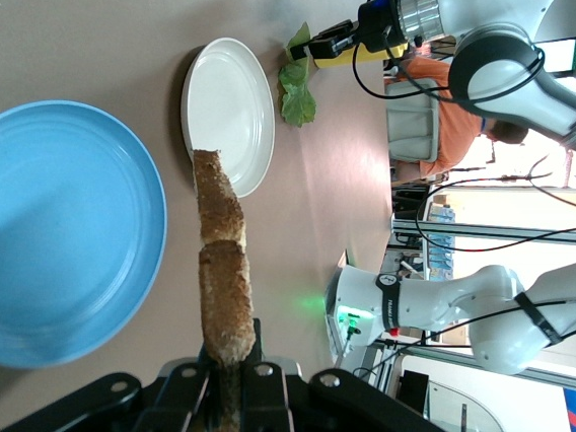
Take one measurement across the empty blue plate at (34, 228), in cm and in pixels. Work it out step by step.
Actual size ≈ 19.8 cm
Edges: (50, 100), (50, 365)
Size in pixels = 365 − 100 = 265 px
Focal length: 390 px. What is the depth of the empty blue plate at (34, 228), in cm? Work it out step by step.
Depth = focal length × actual size / size in pixels = 390 × 19.8 / 265 = 29.1 cm
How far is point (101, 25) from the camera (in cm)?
35.5
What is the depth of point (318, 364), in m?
0.876
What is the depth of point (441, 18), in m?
0.521
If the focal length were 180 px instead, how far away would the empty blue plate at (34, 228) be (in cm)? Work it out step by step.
Depth = focal length × actual size / size in pixels = 180 × 19.8 / 265 = 13.4 cm
